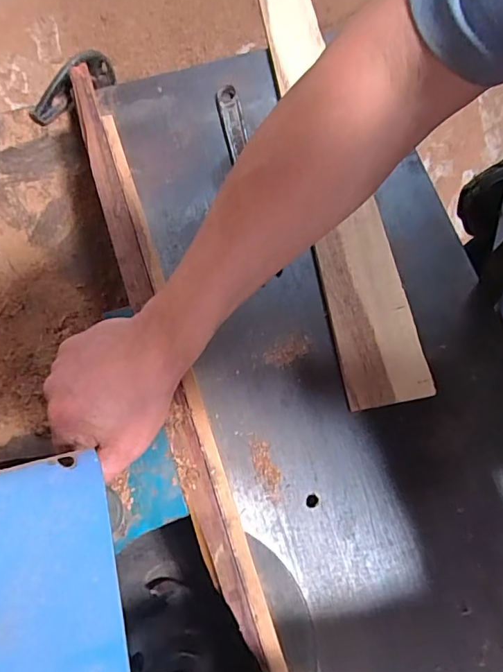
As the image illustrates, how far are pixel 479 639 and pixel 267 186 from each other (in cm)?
40.8

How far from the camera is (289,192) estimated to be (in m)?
0.297

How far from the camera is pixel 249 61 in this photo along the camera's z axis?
23.00 inches

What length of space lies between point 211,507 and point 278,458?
0.124 m

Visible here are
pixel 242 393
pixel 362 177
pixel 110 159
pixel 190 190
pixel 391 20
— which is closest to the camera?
pixel 391 20

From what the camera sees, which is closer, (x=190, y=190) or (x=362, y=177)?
(x=362, y=177)

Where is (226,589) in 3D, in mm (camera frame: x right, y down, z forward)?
(-18, 171, 347)

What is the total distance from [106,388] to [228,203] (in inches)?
5.64

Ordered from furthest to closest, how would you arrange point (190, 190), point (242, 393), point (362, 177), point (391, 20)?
point (190, 190), point (242, 393), point (362, 177), point (391, 20)

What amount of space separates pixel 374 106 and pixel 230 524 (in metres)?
0.289

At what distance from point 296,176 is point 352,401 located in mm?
256

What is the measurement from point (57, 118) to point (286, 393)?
0.412 meters

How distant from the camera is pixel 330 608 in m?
0.445

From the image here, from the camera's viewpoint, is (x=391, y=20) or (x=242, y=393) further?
(x=242, y=393)

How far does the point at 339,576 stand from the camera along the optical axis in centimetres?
44.9

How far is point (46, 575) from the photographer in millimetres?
279

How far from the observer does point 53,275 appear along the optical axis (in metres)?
0.509

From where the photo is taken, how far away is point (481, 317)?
520 millimetres

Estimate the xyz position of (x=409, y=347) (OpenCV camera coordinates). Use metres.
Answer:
(0.153, 0.009, 0.496)

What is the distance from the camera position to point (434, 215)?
21.15 inches

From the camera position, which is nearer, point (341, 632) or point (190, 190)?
point (341, 632)

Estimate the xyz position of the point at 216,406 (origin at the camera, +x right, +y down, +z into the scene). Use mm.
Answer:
(-35, 66, 483)

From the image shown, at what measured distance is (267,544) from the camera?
45.4 cm
